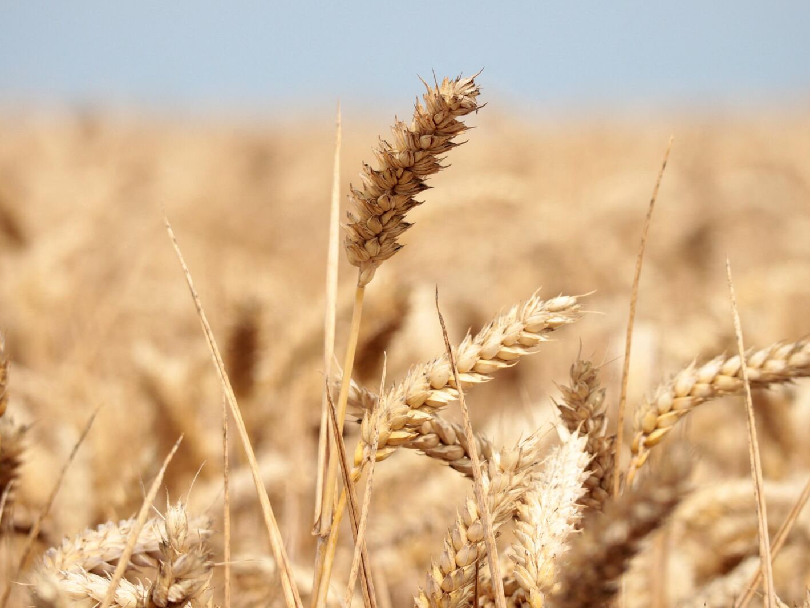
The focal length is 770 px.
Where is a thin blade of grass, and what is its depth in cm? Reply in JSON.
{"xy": [244, 437], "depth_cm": 22.3}
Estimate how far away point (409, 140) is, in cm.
21.0
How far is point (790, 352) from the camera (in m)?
0.256
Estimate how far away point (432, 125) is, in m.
0.206
